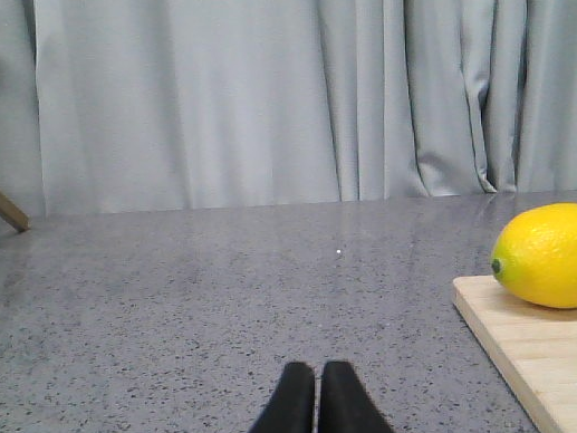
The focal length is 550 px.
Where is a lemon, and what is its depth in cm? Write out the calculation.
Pixel: (561, 256)
Opposite edges: (561, 202), (561, 308)
Span in pixels = 308 - 202 = 106 px
Physical span ≈ 6.5 cm
Depth = focal length * physical span / span in pixels = 550 * 6.5 / 106 = 33.7 cm
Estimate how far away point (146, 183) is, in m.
0.70
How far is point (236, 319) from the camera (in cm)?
39.4
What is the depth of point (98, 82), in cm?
64.9
